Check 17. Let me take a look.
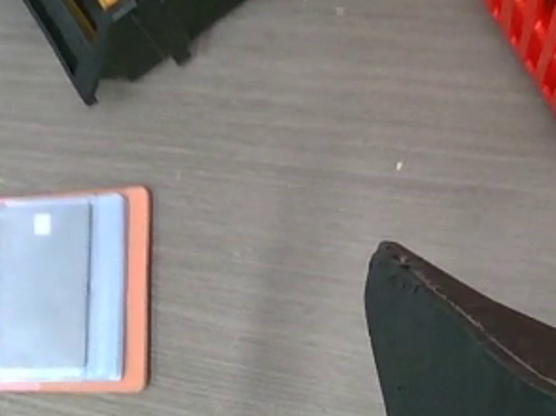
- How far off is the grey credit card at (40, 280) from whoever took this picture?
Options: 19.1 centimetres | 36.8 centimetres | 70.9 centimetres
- 36.8 centimetres
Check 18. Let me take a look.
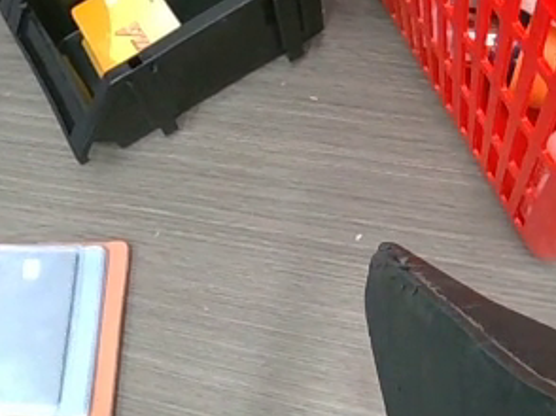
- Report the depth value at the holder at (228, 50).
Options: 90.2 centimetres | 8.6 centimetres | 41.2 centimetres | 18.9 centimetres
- 41.2 centimetres
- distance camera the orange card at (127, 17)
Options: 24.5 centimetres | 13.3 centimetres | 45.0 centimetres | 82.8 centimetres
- 45.0 centimetres
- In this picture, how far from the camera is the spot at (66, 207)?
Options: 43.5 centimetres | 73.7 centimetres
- 43.5 centimetres
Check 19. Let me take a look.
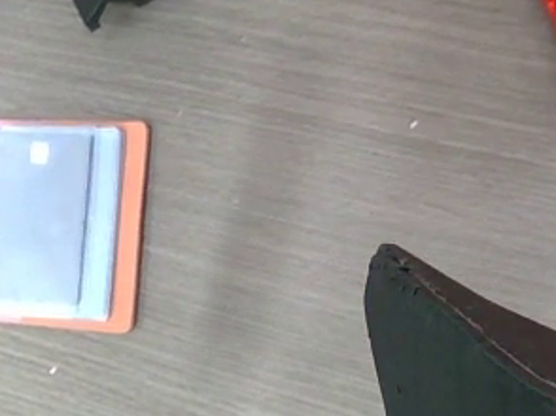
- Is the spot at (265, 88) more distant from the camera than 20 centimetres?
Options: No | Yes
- Yes
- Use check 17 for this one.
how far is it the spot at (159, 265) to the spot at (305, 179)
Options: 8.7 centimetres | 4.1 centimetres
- 8.7 centimetres
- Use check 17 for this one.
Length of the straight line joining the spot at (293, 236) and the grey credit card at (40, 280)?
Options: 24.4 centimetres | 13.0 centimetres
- 13.0 centimetres
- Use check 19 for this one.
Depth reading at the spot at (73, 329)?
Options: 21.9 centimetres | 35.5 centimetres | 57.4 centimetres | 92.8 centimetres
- 35.5 centimetres
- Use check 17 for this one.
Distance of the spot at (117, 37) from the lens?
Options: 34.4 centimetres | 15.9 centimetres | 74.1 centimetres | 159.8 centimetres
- 34.4 centimetres
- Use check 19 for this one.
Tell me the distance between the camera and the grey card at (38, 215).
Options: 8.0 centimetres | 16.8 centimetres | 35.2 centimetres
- 35.2 centimetres
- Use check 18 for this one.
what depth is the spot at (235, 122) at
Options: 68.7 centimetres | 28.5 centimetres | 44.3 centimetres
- 44.3 centimetres
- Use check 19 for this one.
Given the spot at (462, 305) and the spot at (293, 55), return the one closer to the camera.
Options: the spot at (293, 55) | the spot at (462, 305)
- the spot at (462, 305)
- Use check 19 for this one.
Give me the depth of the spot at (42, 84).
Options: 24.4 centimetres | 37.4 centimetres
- 37.4 centimetres
